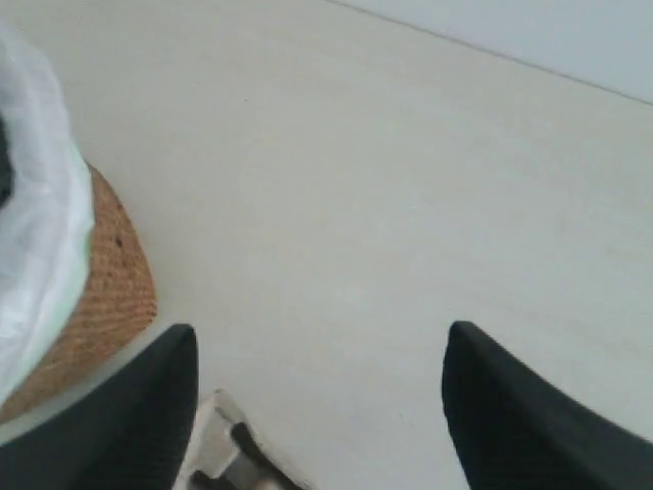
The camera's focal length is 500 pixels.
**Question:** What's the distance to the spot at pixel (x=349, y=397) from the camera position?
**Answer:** I'd estimate 40.7 centimetres.

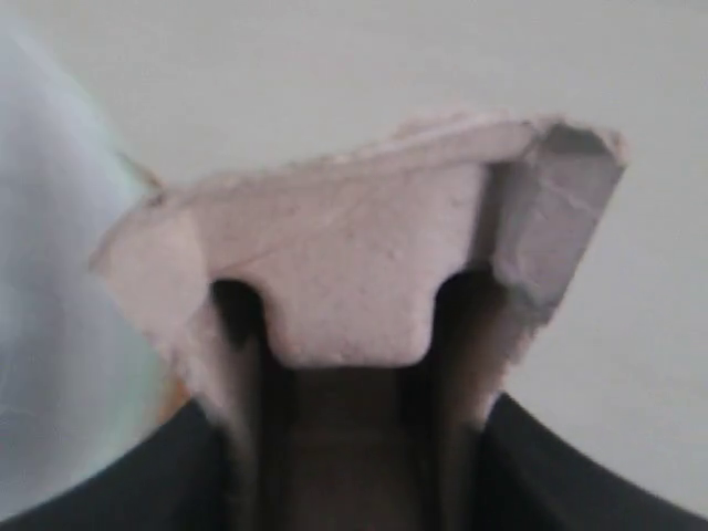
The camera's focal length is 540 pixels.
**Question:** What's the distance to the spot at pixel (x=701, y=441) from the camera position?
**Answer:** I'd estimate 31.6 centimetres.

